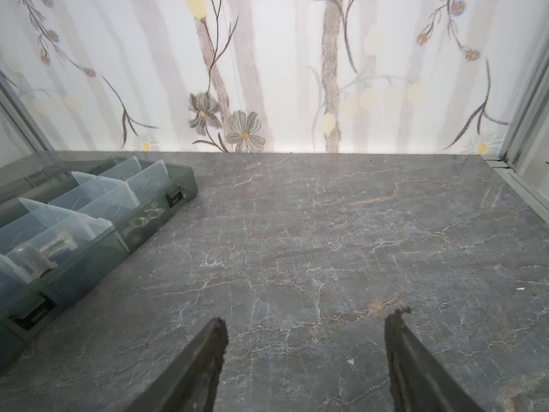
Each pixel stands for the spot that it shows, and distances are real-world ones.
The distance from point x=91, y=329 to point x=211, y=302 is 12.6cm.
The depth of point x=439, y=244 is 28.9cm.
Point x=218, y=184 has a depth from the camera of 48.6cm.
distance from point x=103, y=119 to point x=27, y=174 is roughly 20.4cm
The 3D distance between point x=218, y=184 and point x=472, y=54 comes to 52.2cm.
